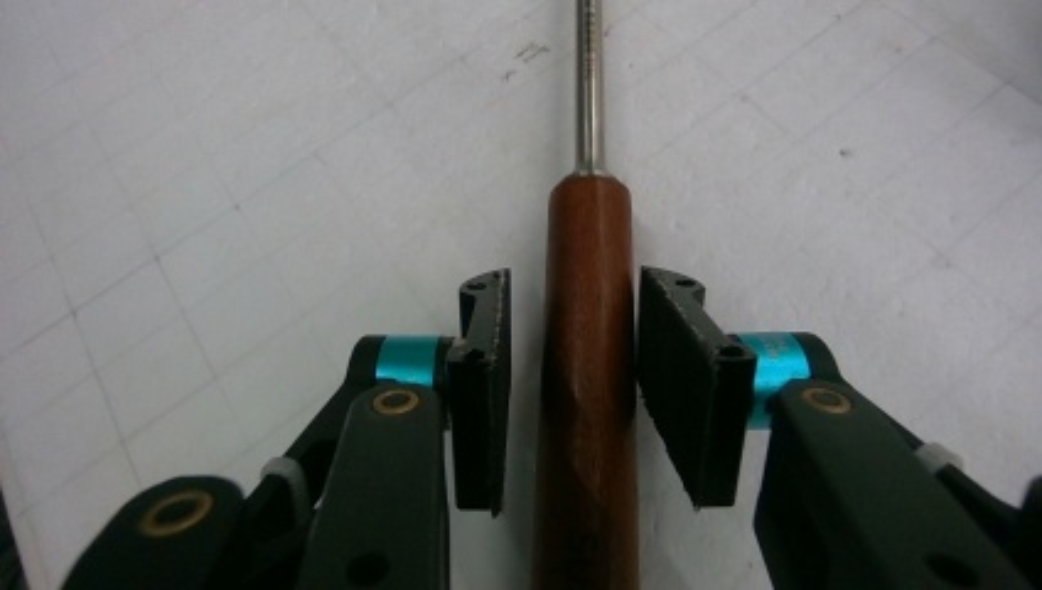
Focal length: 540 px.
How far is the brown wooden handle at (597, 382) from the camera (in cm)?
8.6
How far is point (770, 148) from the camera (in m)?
0.128
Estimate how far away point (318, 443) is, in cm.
7.0
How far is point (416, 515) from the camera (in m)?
0.051
